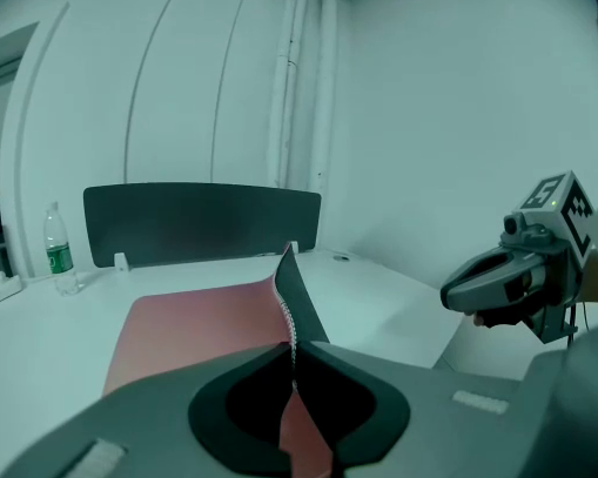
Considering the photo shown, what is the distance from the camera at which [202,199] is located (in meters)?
0.48

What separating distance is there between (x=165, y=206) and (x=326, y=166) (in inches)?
24.54

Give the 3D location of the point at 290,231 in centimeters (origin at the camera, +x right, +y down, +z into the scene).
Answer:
(-3.1, -2.8, 68.0)

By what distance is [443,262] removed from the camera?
545 millimetres

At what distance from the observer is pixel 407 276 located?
0.60m

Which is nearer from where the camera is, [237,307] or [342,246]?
[237,307]

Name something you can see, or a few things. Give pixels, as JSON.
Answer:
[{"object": "mat", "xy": [291, 315]}]

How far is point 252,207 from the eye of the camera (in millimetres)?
573

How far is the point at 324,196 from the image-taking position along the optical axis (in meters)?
0.82

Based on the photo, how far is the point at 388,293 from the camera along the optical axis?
46.4 centimetres

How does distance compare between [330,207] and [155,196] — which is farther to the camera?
[330,207]

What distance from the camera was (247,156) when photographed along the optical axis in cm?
64.0

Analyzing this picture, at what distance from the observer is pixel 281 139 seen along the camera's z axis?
62.3 centimetres

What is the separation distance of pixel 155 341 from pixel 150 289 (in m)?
0.19

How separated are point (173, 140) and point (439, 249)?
100.5cm

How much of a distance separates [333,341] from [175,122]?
2.534 feet

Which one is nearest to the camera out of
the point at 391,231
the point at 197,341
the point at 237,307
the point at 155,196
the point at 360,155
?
the point at 197,341

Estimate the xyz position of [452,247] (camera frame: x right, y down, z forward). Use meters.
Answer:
(0.546, 0.015, 0.521)
